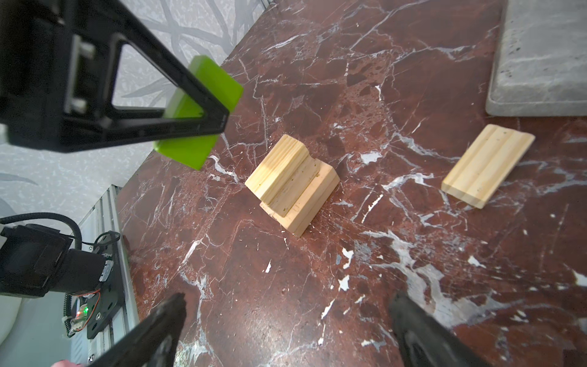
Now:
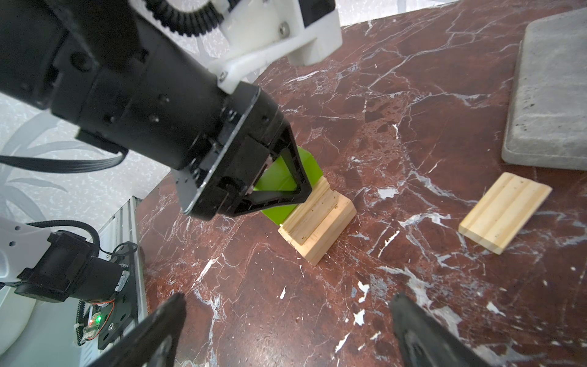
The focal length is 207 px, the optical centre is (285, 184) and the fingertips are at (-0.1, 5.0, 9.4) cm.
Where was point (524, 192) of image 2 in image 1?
[507, 143]
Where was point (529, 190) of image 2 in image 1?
[512, 140]
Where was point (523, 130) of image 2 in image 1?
[508, 76]
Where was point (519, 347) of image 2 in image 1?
[498, 296]
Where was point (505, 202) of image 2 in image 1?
[488, 155]
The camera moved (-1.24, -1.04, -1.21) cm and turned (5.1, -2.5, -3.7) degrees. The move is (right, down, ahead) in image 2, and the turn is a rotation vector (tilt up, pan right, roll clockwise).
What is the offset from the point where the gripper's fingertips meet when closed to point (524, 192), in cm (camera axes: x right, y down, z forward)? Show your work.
In image 1: (507, 143)
Lens distortion: small, but non-square pixels can throw off triangulation
Depth ~ 16.2 cm
Right of the camera = (x - centre x) * depth / focal length = (524 - 285) * 16.2 / 207 = 18.7 cm
Down from the camera = (y - centre y) * depth / focal length = (192 - 184) * 16.2 / 207 = 0.6 cm
Offset = (right, down, depth) - fingertips = (18.7, 0.6, 16.2) - (-0.1, 5.0, 9.4) = (18.8, -4.4, 6.8) cm
Between the fingers? no
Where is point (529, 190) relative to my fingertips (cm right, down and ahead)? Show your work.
In image 1: (512, 140)
Lens distortion: small, but non-square pixels can throw off triangulation
Depth ~ 16.2 cm
Right of the camera = (x - centre x) * depth / focal length = (529 - 285) * 16.2 / 207 = 19.1 cm
Down from the camera = (y - centre y) * depth / focal length = (190 - 184) * 16.2 / 207 = 0.5 cm
Offset = (right, down, depth) - fingertips = (19.1, 0.5, 16.2) - (-0.1, 5.0, 9.4) = (19.2, -4.5, 6.8) cm
Between the fingers? no
